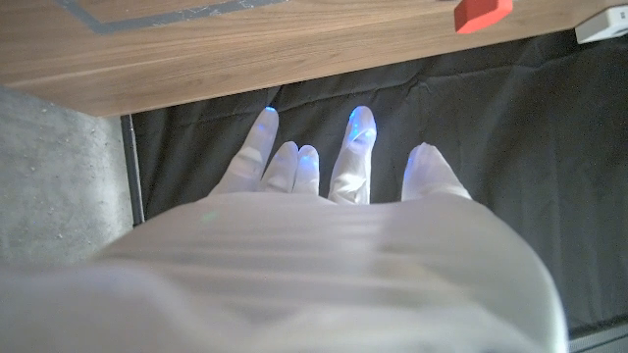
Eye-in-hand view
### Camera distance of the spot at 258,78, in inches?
20 in

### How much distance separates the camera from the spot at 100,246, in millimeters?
504 mm

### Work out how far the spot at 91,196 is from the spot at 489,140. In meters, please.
1.01 m

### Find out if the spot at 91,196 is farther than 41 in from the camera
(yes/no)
no

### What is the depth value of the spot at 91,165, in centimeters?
52 cm

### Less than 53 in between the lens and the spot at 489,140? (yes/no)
yes

